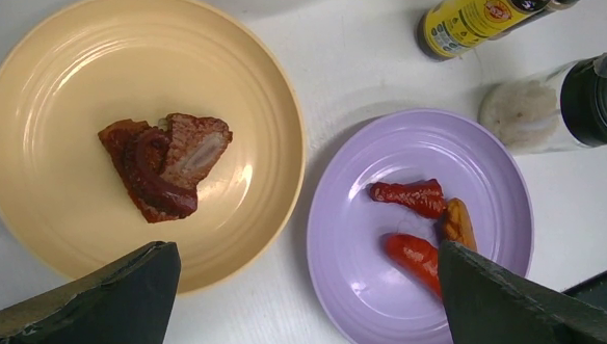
> Please determine how far apart pixel (116, 103) and the yellow plate seen at (52, 151) are. (Unit: centimeters) No need to be exact. Number only.
5
> Any idea how far pixel (390, 133) is from pixel (239, 266) in centimeters? No need to be exact. Number only.
15
> What's the z-distance of the yellow plate seen at (52, 151) from the camera in centimeters? No need to be exact. Number only.
29
> What depth does the camera see pixel (513, 279) at in centimeters? No need to be exact. Number only.
10
